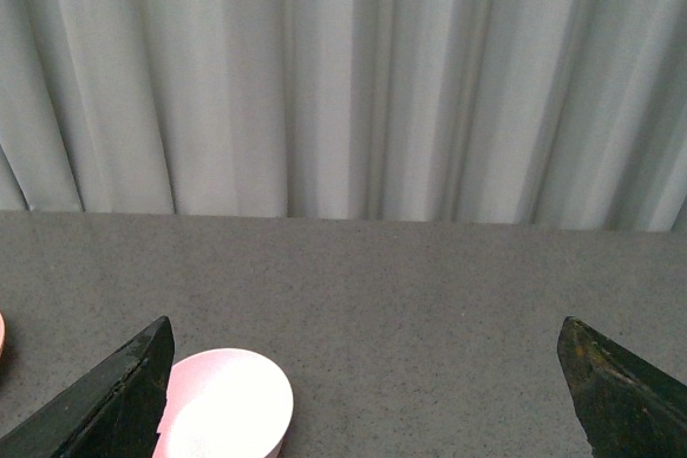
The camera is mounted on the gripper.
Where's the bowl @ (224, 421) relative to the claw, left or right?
left
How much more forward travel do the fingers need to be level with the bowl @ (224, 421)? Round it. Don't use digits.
nineteen centimetres
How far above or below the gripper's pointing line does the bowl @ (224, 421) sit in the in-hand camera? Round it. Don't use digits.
down twenty-eight centimetres
